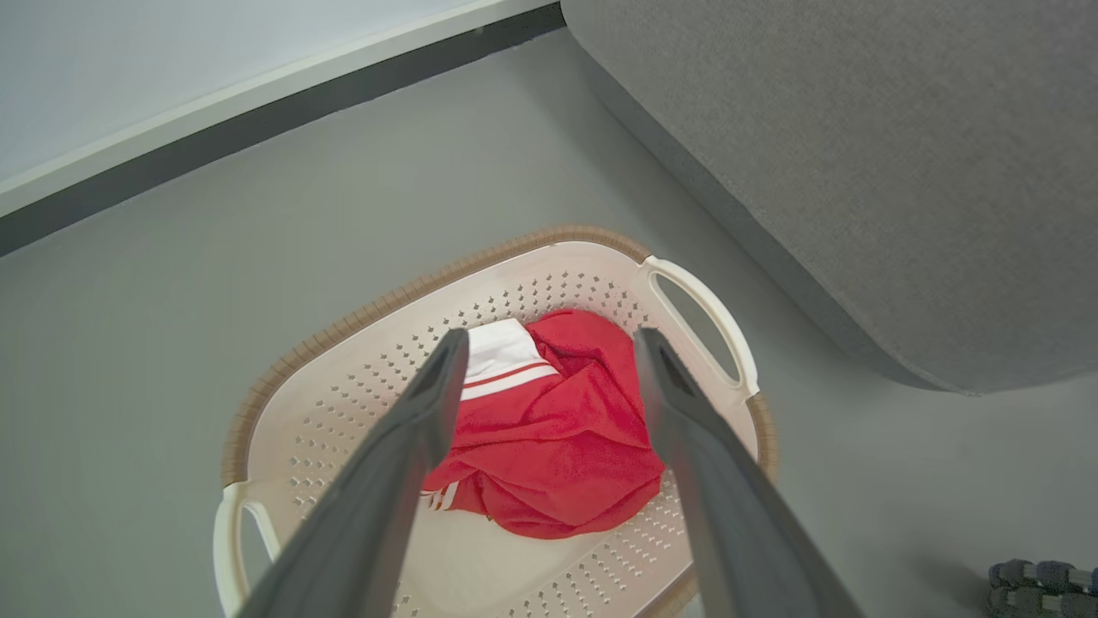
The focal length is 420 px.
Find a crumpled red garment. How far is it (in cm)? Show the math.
Location: (550, 438)
Edges: (526, 535), (592, 312)
Apparent span = sqrt((592 - 526)^2 + (535 - 312)^2) = 233 px
Physical span ≈ 19.3 cm
Distance = focal length * physical span / apparent span = 420 * 19.3 / 233 = 34.8 cm
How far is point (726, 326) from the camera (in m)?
0.268
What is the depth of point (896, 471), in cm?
40.4
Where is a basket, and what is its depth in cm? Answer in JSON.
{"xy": [342, 330], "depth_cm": 25.6}
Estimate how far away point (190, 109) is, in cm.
40.0
